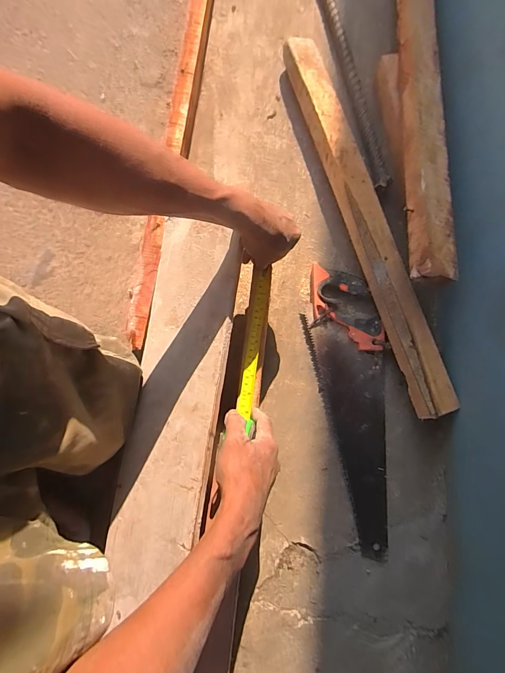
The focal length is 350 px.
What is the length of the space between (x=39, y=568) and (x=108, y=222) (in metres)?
0.528

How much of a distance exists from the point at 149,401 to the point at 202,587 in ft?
0.842

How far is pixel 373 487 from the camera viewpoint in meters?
0.531

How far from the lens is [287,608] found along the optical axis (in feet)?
1.673

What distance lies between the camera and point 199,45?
629 millimetres

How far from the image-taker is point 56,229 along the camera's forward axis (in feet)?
2.007

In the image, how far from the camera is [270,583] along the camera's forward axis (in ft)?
1.698

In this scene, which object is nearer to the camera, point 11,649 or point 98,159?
point 11,649

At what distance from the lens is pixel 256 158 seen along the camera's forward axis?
64.6 centimetres

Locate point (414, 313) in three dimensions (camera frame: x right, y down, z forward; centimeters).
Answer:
(24.3, -3.4, 53.2)

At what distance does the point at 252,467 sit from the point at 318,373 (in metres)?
0.228

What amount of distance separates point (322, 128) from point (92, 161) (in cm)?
44.2

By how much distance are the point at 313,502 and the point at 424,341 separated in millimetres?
293

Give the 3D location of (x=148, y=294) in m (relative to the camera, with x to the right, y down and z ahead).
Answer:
(-0.161, -0.065, 0.548)

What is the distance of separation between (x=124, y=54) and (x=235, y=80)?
0.699 ft

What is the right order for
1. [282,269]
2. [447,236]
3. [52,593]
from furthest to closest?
[282,269] → [447,236] → [52,593]

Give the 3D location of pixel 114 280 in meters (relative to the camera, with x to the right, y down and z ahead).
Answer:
(-0.234, -0.095, 0.601)

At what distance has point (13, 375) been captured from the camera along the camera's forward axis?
34.8cm

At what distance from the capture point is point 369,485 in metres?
0.532

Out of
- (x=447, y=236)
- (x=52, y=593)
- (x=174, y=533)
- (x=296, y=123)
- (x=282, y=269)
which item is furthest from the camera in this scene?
(x=296, y=123)

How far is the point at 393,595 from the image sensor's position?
0.505m

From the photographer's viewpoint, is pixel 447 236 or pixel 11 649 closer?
pixel 11 649
